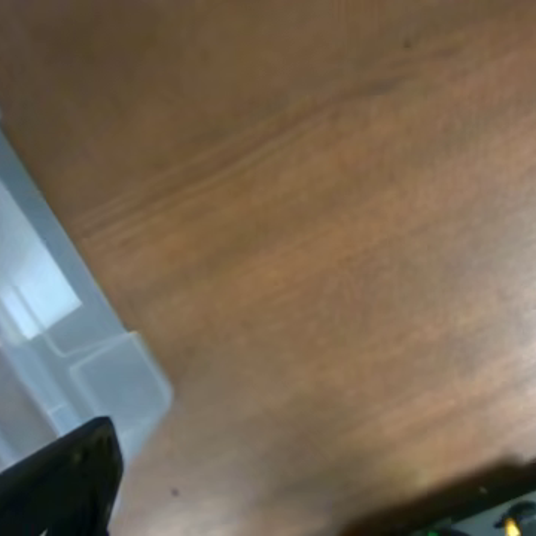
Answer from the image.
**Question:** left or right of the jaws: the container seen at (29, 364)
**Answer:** Going by the photo, left.

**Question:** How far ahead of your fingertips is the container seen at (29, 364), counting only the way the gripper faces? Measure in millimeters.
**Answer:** 267 mm ahead.

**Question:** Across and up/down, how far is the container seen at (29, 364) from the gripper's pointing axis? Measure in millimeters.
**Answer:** The gripper should go 258 mm left and 176 mm down.

